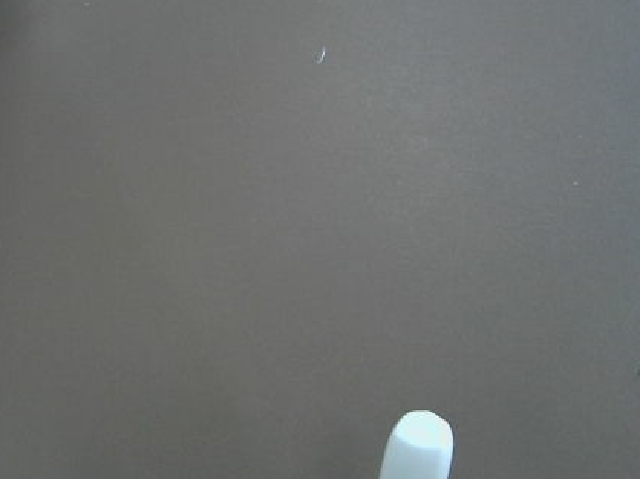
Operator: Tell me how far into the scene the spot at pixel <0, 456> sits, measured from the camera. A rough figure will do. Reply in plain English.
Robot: Estimated at 31 cm.
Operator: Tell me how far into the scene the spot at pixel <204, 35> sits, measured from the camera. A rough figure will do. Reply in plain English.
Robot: Estimated at 40 cm.
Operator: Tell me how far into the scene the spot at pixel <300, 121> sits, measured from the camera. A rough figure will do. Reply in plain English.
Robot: Estimated at 35 cm.
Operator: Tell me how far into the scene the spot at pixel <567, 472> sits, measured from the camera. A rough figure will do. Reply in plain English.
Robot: Estimated at 24 cm.
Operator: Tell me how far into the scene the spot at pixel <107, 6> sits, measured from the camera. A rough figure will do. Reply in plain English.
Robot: Estimated at 44 cm.
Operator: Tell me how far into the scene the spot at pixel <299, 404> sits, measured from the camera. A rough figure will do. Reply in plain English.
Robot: Estimated at 28 cm.
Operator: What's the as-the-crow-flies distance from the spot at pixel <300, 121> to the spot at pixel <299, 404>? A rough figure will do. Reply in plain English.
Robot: I get 14 cm.
